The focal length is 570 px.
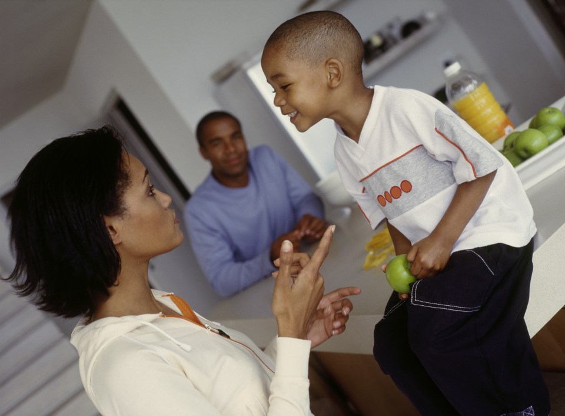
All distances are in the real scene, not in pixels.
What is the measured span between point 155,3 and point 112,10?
265mm

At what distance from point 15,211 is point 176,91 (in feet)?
8.63

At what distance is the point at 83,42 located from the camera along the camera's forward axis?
14.6 feet

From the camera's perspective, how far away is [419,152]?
1.29 m

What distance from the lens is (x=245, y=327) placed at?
2.06 m

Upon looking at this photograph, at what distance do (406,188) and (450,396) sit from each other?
0.45 meters

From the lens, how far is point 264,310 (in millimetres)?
2000

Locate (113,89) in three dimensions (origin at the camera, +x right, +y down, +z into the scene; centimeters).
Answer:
(-129, -90, 438)

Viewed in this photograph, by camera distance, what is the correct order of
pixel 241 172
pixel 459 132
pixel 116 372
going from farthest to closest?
pixel 241 172
pixel 459 132
pixel 116 372

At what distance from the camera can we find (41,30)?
3.66 m

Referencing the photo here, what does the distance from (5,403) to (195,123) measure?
309 centimetres

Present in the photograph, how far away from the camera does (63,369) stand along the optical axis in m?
5.19

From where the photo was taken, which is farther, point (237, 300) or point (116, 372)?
point (237, 300)

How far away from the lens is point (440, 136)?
1.22 m

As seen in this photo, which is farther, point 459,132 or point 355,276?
point 355,276

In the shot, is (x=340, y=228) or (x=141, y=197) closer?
(x=141, y=197)

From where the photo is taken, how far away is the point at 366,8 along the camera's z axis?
3.67 meters

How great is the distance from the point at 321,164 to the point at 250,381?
2408 mm

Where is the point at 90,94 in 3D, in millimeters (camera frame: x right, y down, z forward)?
(-1659, -978, 4953)

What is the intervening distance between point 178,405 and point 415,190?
698 mm

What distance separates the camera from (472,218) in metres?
1.24

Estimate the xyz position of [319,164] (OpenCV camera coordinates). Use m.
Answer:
(0.22, -0.26, 3.43)

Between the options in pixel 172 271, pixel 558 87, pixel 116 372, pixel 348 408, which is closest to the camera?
pixel 116 372
